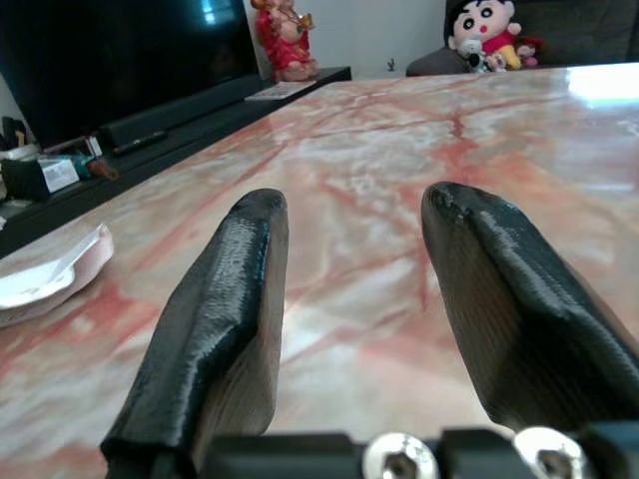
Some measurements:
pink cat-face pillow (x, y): can't see any pink cat-face pillow
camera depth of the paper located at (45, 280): 30.1 centimeters
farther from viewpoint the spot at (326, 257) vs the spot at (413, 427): the spot at (326, 257)
